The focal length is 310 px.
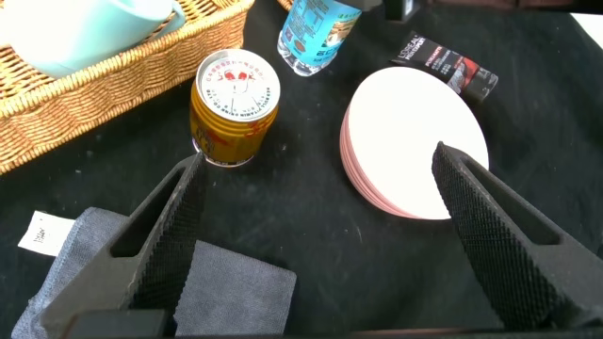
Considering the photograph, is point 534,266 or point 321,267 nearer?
point 534,266

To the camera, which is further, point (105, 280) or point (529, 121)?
point (529, 121)

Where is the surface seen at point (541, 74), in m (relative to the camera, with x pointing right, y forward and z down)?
(0.397, 0.486, -0.151)

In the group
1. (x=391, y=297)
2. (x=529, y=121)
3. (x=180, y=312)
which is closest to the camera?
(x=180, y=312)

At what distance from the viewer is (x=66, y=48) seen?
0.699 ft

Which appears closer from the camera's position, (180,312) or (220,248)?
(180,312)

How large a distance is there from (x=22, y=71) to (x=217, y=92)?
182mm

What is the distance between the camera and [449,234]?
1.093 ft

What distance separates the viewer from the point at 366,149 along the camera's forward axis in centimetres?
26.2

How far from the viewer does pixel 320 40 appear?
0.981ft

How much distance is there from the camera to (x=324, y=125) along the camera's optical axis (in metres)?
0.329

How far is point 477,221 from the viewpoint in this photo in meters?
0.092

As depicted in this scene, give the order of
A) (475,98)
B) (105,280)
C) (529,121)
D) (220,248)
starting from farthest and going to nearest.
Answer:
(529,121) > (475,98) > (220,248) > (105,280)

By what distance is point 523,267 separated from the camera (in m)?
0.073

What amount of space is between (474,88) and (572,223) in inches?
8.95

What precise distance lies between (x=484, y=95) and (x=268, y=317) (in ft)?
1.151

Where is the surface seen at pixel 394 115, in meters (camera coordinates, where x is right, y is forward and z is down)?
(0.093, 0.285, -0.050)

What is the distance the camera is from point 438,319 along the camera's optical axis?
0.294 meters

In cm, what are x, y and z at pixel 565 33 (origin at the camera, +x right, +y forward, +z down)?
(49.6, 55.4, -24.8)

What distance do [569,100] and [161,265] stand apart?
64.6 centimetres

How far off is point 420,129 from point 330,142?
9.0 centimetres

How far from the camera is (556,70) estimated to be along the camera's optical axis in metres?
0.505

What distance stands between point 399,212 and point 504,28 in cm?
44.0
